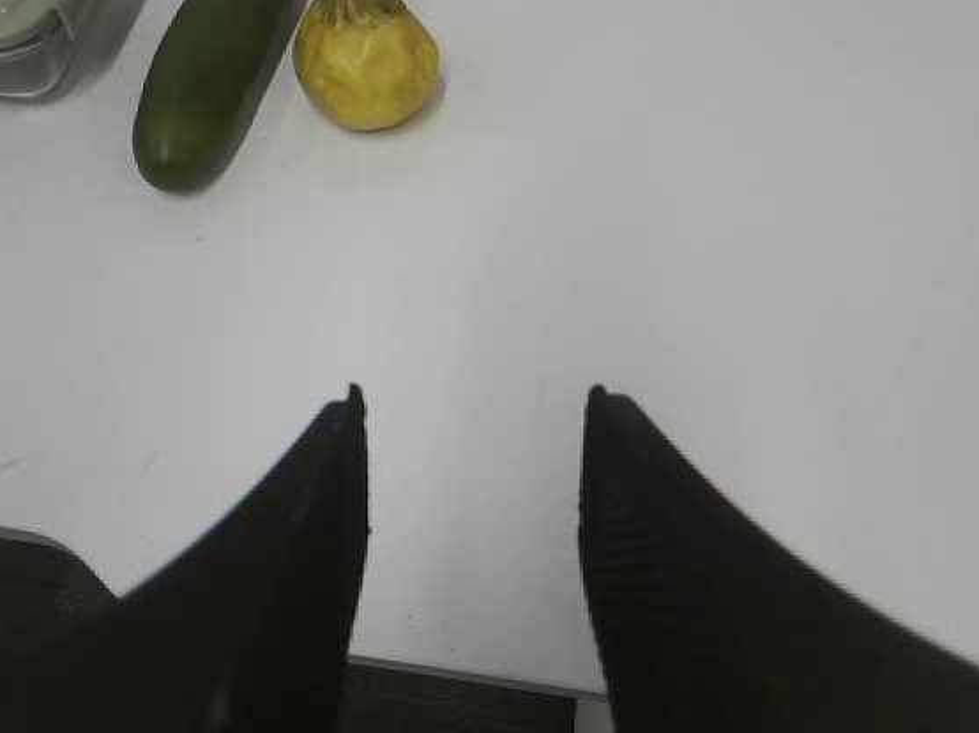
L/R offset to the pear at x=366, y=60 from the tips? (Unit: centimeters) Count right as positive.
-4
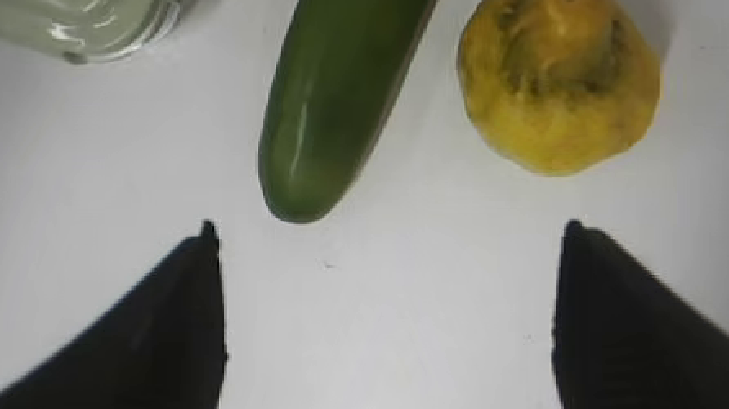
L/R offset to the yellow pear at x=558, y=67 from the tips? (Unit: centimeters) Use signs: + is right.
5
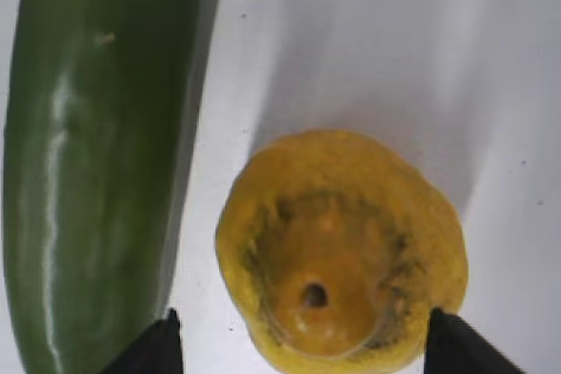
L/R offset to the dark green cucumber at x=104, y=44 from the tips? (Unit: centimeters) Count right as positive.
-5
